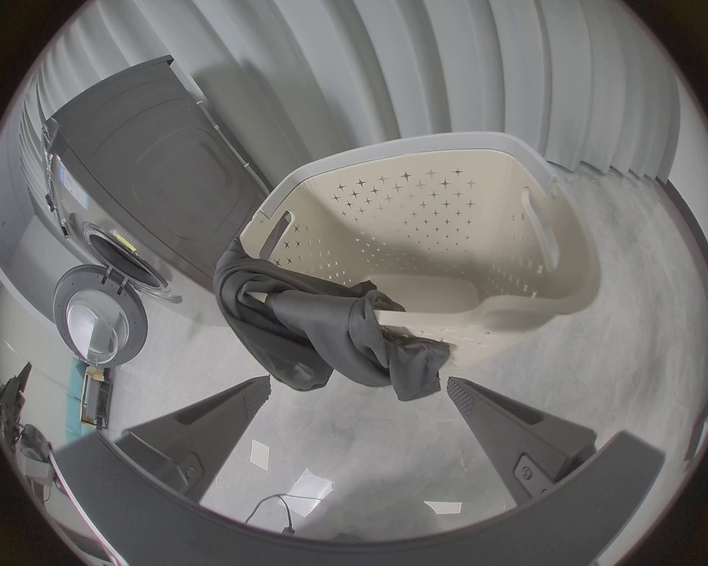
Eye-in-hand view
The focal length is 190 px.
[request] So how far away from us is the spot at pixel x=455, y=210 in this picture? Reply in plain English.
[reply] Relative to the camera, the spot at pixel x=455, y=210 sits at a depth of 11.8 in.
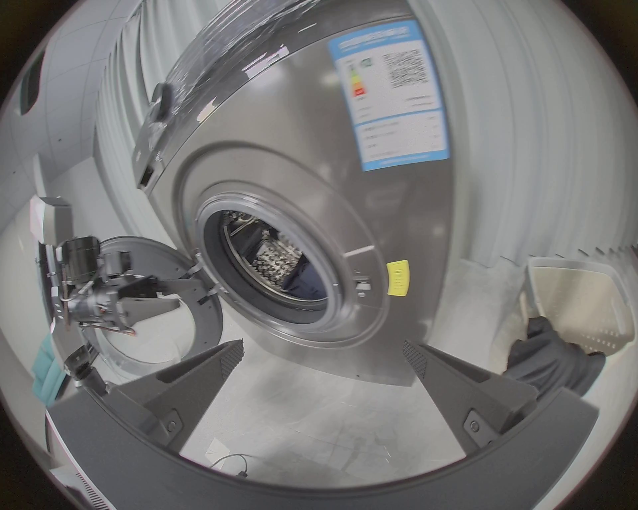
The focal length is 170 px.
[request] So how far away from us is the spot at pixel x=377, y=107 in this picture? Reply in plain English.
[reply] Relative to the camera, the spot at pixel x=377, y=107 sits at a depth of 3.8 in.
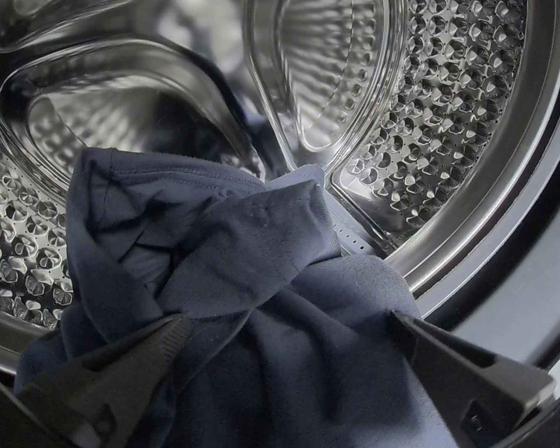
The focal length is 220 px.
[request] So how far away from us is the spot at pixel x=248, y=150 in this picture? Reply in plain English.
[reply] Relative to the camera, the spot at pixel x=248, y=150 sits at a depth of 9.5 in.
